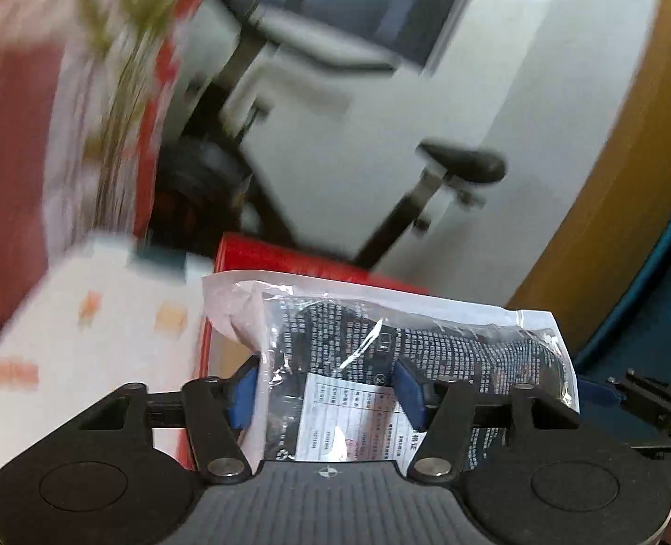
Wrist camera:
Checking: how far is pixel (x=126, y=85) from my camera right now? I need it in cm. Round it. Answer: around 42 centimetres
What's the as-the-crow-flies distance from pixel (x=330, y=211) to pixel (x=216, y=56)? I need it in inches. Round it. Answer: around 26 inches
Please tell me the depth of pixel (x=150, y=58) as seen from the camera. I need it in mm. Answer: around 447 millimetres
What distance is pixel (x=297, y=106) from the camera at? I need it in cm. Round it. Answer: around 103 centimetres
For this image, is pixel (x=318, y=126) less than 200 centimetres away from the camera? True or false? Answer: true
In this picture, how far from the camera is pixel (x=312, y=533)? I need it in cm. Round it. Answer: around 4 centimetres
